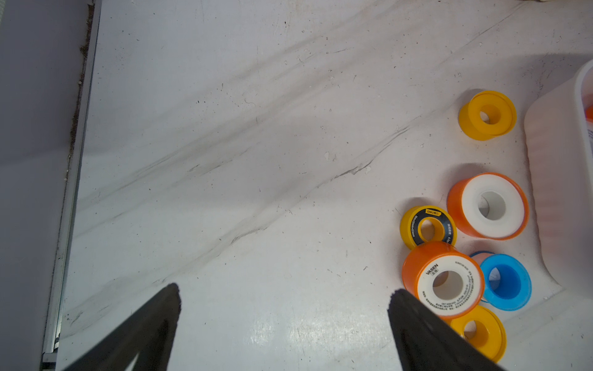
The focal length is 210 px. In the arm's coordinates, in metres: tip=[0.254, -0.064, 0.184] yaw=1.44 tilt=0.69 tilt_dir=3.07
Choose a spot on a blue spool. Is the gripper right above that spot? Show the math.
Blue spool: at (509, 295)
Going straight down, the gripper lands at: (299, 258)
Error right in the picture: about 0.229 m
Error up in the picture: about -0.033 m
Picture right, in the arm's axes = (cos(yaw), sin(yaw)) = (cos(1.44), sin(1.44)) = (0.130, 0.991)
Picture up, in the arm's axes = (-sin(yaw), cos(yaw)) = (-0.991, 0.130)
Move = error right * picture right + error up * picture up = 0.229 * (0.130, 0.991) + (-0.033) * (-0.991, 0.130) = (0.062, 0.223) m
New position = tip + move = (0.254, -0.064) + (0.062, 0.223) = (0.316, 0.159) m
Distance to move = sqrt(0.062^2 + 0.223^2) = 0.231 m
Lined up (within 0.02 m)? 0.231 >= 0.02, so no
